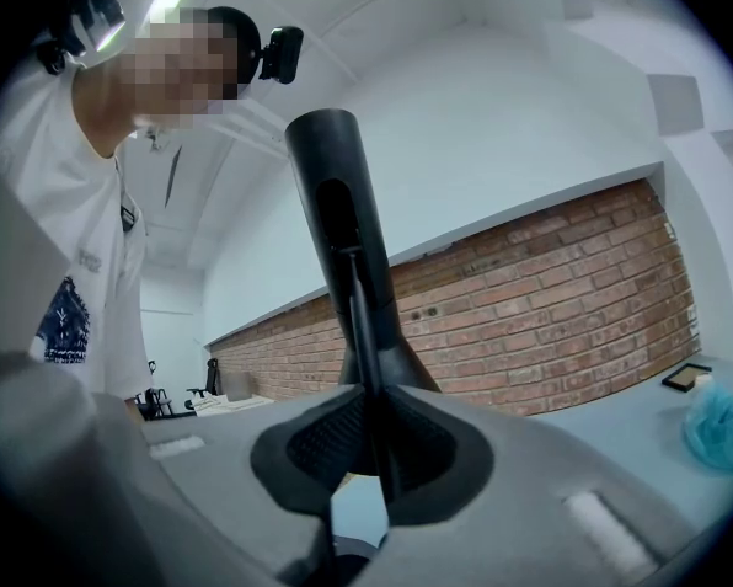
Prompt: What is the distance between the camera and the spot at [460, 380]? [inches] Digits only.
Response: 23.6

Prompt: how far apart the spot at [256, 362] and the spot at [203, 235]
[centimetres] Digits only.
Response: 252.8

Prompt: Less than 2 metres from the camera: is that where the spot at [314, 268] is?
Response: yes

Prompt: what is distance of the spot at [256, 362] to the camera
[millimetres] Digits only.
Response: 1601

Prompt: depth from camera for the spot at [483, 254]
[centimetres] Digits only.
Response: 59.7

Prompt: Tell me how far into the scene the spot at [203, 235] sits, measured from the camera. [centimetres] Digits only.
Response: 251.0

